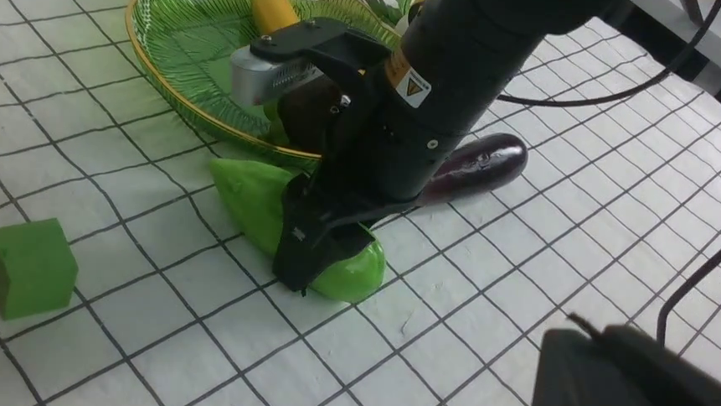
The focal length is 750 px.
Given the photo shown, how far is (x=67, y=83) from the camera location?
525 mm

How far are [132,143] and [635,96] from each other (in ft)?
1.984

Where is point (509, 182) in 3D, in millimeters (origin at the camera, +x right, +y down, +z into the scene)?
(120, -17, 624)

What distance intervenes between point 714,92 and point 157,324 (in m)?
1.056

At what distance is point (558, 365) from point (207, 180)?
42.7 cm

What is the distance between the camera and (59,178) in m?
0.462

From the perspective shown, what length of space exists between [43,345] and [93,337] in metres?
0.026

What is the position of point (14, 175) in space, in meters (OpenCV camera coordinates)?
(-0.211, -0.017, 0.448)

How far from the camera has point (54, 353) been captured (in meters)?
0.377

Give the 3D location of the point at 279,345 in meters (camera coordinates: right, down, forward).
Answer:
(-0.047, 0.083, 0.441)

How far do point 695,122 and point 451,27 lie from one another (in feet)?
2.115

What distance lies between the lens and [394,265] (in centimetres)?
53.0

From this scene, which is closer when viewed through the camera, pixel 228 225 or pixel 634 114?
pixel 228 225

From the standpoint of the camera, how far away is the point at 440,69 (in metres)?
0.363

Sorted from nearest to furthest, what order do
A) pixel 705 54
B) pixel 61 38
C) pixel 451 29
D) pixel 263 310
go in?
pixel 451 29, pixel 263 310, pixel 61 38, pixel 705 54

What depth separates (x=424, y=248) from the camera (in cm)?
55.5

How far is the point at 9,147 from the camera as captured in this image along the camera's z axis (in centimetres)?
46.4

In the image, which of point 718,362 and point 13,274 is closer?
point 13,274

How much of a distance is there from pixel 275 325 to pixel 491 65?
0.653 ft

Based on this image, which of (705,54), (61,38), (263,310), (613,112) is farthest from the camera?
(705,54)

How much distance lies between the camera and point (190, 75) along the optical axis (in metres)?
0.583

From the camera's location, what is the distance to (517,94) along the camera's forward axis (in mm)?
775

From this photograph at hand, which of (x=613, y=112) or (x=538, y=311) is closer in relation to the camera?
(x=538, y=311)
